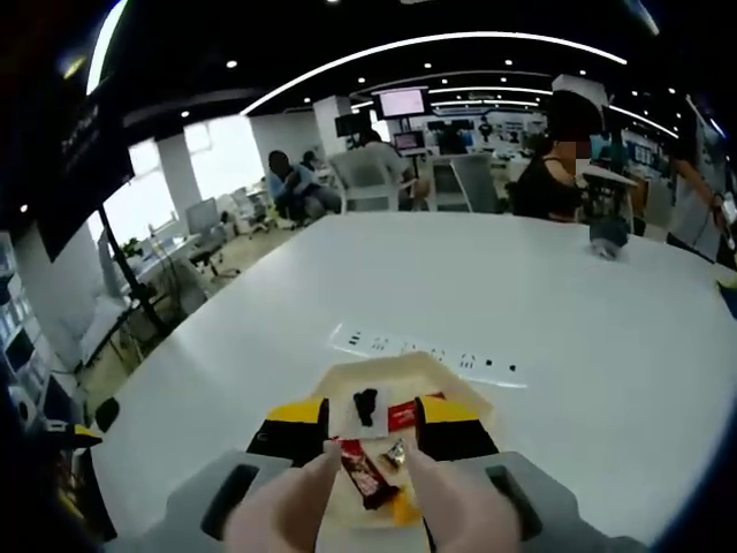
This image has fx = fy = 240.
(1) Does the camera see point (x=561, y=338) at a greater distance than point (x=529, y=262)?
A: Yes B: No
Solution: B
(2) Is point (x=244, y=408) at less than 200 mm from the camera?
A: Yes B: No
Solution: B
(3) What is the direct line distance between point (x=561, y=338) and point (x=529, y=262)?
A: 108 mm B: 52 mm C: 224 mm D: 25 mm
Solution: C
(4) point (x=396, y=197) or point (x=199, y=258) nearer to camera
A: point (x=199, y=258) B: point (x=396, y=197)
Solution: B
